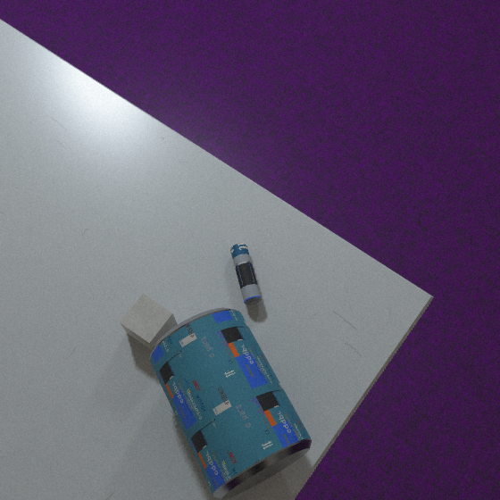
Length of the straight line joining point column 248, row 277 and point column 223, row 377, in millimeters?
114
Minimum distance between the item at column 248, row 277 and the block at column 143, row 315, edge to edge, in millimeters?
56
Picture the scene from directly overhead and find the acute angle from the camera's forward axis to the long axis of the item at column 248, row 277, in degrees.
10
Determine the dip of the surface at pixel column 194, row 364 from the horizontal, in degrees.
17
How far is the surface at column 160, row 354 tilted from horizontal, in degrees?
49
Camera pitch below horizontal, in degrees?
64
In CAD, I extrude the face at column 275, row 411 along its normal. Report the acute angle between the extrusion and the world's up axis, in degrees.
37
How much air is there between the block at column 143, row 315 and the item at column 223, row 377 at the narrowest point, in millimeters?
14
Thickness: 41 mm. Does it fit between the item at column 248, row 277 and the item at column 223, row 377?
Nope
